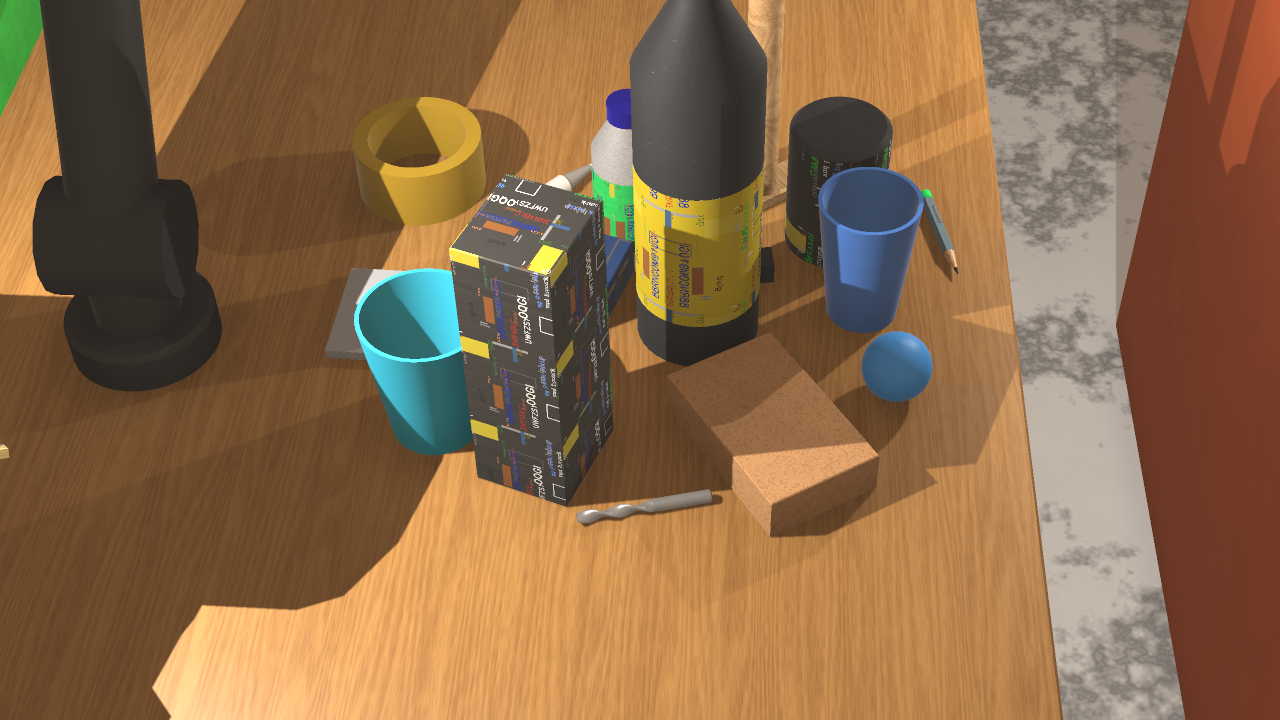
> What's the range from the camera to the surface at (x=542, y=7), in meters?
1.63m
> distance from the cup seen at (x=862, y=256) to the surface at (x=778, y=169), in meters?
0.20m
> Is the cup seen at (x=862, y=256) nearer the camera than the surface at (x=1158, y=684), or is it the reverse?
the cup seen at (x=862, y=256)
